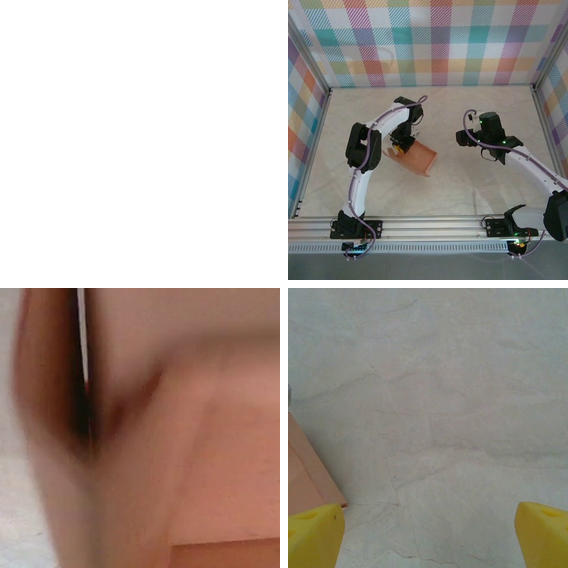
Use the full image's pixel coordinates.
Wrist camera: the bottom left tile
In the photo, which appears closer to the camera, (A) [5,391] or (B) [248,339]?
(B) [248,339]

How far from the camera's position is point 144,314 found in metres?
0.09

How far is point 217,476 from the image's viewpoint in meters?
0.11

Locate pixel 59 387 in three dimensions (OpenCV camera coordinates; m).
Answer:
(-0.015, -0.008, 0.089)

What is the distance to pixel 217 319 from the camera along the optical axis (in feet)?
0.29

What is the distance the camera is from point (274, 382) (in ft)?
0.32

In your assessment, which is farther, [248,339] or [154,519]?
[154,519]

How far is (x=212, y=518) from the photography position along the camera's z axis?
0.12 metres

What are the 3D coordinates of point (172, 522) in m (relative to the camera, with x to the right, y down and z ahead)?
(0.008, 0.025, 0.122)

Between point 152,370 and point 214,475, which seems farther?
point 214,475

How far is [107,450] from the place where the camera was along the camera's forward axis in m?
0.09

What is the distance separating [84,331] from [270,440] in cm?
4.8

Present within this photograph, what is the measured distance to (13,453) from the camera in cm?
12.6

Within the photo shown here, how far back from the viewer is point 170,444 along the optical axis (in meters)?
0.10

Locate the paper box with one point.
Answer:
(100,538)

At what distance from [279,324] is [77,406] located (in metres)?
0.04

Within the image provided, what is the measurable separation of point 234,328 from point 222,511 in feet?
0.17
